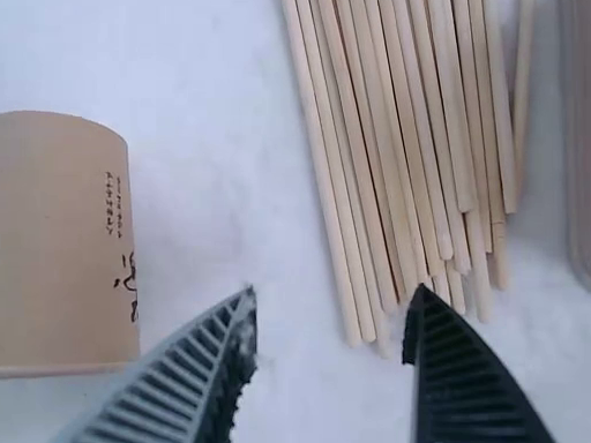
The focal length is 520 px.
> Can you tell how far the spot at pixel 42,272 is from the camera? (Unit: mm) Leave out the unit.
147
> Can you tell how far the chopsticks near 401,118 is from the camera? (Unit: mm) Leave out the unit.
206
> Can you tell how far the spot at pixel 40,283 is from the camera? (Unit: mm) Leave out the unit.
146
